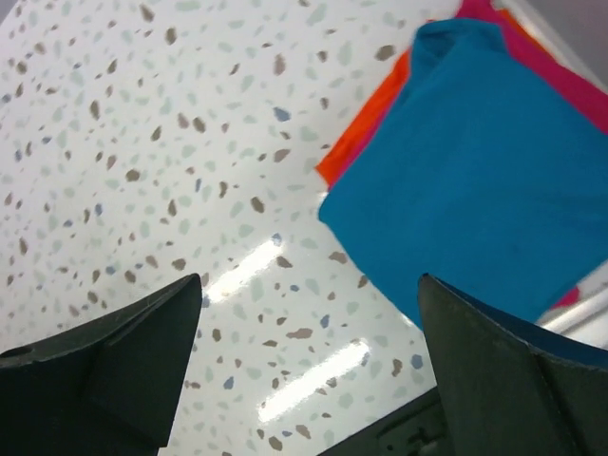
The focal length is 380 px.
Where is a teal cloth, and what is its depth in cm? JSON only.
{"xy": [476, 189], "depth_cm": 28.8}
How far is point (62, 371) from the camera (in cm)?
6.6
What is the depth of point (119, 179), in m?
0.47
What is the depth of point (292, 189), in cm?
41.1
